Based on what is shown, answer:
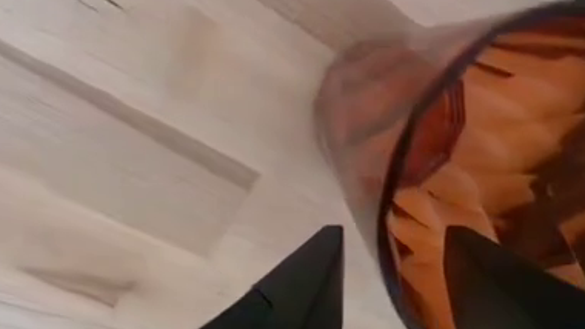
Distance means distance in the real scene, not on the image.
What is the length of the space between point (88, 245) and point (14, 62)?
0.073 m

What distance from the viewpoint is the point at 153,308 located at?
8.64 inches

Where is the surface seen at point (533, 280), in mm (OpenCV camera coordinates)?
(37, 18, 73)

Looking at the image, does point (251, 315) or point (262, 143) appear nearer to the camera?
point (251, 315)

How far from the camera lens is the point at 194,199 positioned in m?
0.209

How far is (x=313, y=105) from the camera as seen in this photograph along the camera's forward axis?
0.206 m

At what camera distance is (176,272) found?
0.217 meters

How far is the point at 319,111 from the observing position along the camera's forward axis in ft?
0.672

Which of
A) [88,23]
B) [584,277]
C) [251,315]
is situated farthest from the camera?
[88,23]

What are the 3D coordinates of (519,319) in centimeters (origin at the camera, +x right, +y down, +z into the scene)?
(3.2, 2.2, 6.7)

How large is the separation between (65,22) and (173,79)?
0.040 m

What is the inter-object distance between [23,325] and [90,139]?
8.2 centimetres

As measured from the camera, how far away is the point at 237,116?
202 mm

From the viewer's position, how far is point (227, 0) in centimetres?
18.9

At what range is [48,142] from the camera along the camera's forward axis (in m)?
0.193

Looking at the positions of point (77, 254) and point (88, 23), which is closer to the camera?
point (88, 23)

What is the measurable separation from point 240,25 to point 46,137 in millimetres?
82

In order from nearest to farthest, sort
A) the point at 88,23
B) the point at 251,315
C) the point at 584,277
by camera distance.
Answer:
the point at 251,315 < the point at 584,277 < the point at 88,23

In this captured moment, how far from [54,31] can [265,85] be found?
76 millimetres

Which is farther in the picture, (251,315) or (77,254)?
(77,254)

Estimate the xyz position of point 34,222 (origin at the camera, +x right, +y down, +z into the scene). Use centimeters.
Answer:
(-9.7, 2.2, 20.1)

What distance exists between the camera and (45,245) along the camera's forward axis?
20.4 centimetres
